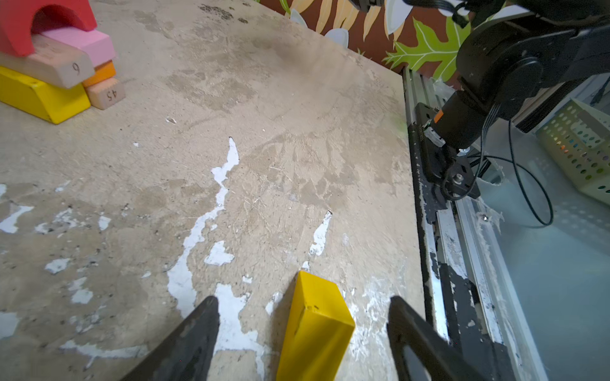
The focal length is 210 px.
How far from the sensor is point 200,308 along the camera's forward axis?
0.083 meters

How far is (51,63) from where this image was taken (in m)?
0.131

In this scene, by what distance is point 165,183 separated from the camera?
0.512ft

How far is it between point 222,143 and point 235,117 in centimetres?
4.1

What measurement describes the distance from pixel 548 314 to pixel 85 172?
388mm

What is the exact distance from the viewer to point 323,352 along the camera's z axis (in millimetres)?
108

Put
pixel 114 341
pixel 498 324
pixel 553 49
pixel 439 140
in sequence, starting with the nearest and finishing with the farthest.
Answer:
1. pixel 114 341
2. pixel 498 324
3. pixel 553 49
4. pixel 439 140

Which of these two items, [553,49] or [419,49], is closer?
[553,49]

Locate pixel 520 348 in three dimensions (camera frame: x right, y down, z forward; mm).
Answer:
(166, 115, 164)

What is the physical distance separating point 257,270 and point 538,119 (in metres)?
0.689

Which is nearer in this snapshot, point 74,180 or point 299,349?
point 299,349

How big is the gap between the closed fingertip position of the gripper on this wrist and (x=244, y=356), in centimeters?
4.8

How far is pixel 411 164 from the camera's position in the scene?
0.289 metres

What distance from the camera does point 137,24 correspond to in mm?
270

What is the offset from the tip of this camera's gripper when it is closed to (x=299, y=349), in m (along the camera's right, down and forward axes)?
(-0.001, 0.024, 0.012)

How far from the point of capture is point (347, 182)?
21.9 centimetres

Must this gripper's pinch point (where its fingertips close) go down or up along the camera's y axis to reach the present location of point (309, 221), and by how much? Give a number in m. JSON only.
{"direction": "up", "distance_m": 0.025}

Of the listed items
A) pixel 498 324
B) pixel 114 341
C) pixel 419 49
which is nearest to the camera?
pixel 114 341

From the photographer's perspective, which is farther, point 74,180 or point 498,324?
point 498,324

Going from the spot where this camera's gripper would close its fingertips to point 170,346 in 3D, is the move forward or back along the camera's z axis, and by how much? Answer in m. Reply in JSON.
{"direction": "back", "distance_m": 0.029}

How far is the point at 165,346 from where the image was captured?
0.066m

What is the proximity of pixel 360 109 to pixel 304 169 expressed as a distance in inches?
6.75

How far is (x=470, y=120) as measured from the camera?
27.7cm

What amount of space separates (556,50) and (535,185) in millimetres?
224

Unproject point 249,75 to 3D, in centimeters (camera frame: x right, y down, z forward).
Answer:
(-7.1, -13.9, 28.2)

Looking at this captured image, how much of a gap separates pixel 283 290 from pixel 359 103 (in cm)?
28.9

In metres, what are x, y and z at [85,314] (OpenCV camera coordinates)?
(-0.105, 0.057, 0.103)
